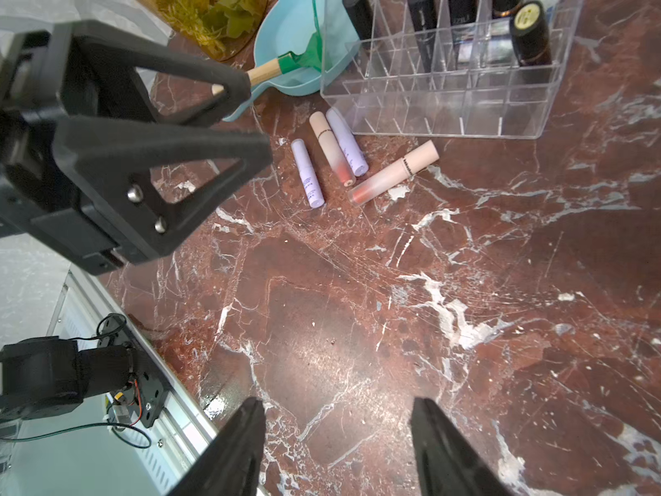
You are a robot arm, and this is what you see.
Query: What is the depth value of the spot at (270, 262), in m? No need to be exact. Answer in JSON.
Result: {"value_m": 0.35}
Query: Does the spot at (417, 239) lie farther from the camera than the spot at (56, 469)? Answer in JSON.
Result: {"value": false}
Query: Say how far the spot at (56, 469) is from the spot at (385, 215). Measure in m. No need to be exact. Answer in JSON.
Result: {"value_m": 0.76}
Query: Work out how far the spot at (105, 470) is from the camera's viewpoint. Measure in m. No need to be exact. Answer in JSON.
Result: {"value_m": 0.46}
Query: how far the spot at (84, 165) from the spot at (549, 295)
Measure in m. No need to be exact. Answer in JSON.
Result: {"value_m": 0.29}
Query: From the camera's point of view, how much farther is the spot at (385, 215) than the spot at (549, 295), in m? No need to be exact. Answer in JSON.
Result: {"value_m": 0.07}
